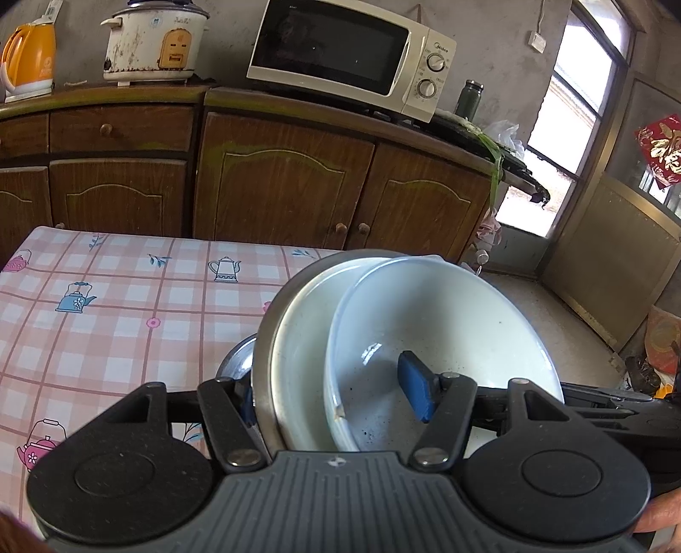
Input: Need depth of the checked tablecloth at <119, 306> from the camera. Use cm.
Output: about 34.9 centimeters
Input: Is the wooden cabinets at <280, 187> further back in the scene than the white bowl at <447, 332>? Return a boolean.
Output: true
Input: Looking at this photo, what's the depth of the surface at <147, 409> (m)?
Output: about 0.075 meters
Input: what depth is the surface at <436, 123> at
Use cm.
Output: about 80.3 centimeters
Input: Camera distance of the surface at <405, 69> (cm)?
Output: about 59.7 centimeters
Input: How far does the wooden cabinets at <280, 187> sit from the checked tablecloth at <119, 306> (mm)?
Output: about 426 millimeters
